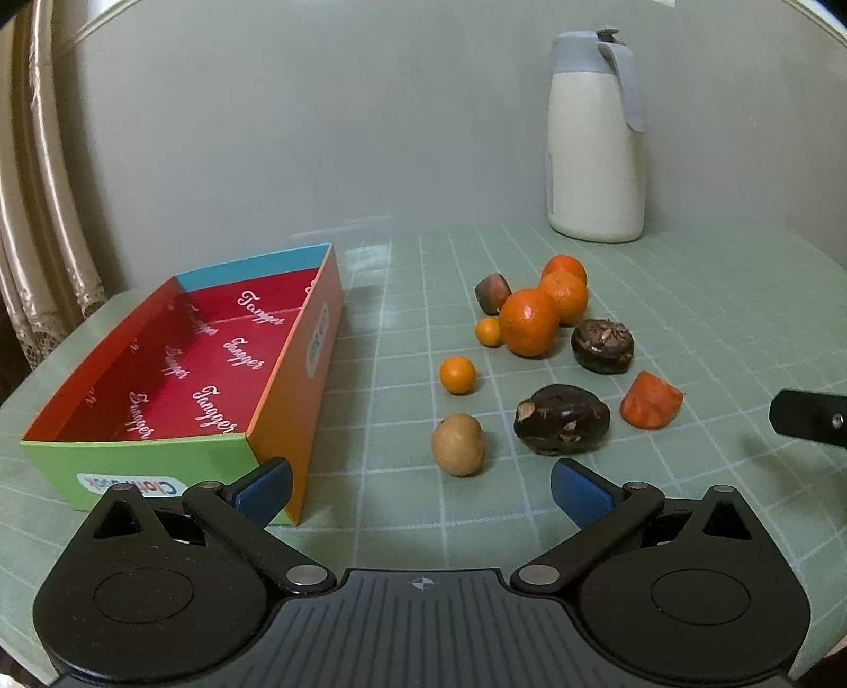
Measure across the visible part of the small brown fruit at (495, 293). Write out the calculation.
Actual span ~ 2.7 cm
Edge pixels: (479, 304), (508, 285)
Span in pixels = sqrt((508 - 479)**2 + (304 - 285)**2) = 35 px
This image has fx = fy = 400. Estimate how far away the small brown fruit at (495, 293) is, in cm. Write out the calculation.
Depth = focal length * actual span / span in pixels = 400 * 2.7 / 35 = 30.9 cm
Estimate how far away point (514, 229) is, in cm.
48.9
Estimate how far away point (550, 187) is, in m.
0.444
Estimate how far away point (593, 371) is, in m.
0.232
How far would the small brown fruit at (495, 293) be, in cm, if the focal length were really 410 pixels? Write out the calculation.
Depth = focal length * actual span / span in pixels = 410 * 2.7 / 35 = 31.6 cm
